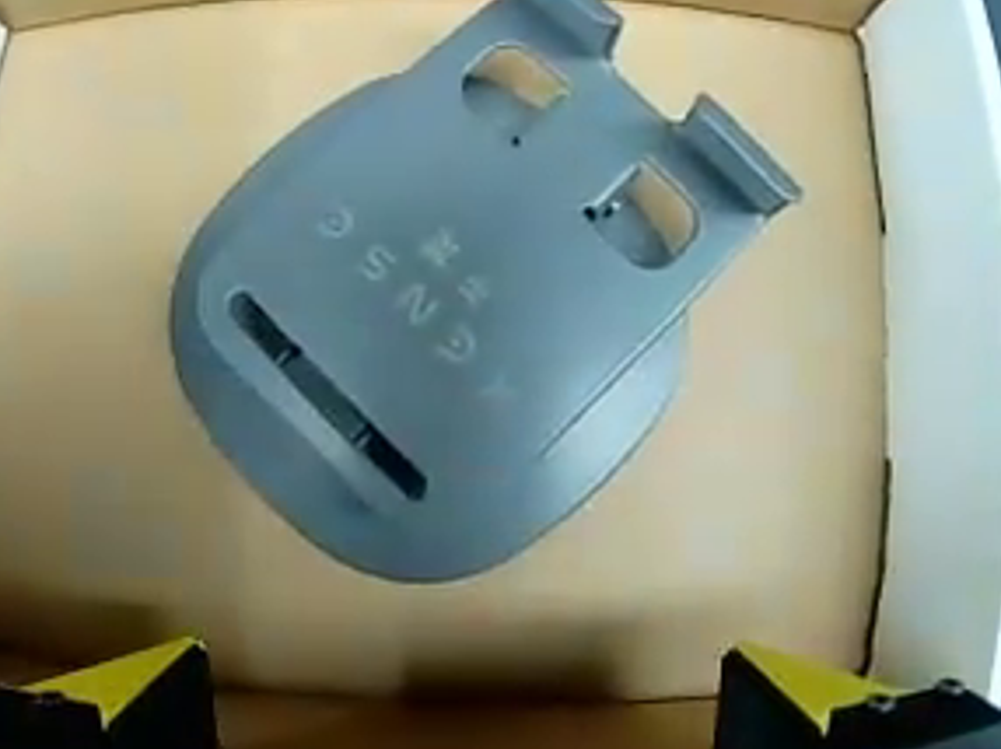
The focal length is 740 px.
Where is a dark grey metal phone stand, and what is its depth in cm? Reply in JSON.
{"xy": [372, 376], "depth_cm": 11.2}
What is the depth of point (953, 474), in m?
0.103
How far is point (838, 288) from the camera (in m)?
0.126
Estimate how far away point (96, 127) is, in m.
0.129
